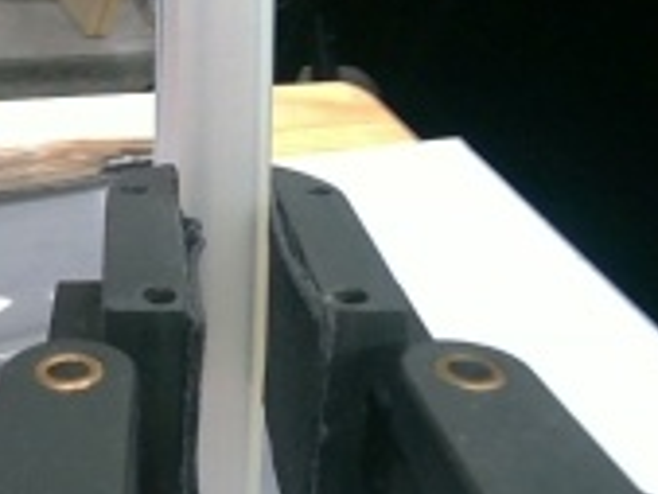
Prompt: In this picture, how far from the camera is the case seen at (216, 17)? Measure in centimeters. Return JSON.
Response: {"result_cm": 9.1}

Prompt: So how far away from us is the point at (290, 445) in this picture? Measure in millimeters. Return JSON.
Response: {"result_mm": 91}

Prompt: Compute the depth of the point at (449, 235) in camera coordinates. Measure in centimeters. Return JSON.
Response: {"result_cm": 55.2}

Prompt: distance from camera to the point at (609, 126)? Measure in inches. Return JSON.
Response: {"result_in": 51.7}

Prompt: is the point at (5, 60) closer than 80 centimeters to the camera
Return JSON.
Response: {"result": false}

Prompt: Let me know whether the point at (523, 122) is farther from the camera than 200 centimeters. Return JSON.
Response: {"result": false}

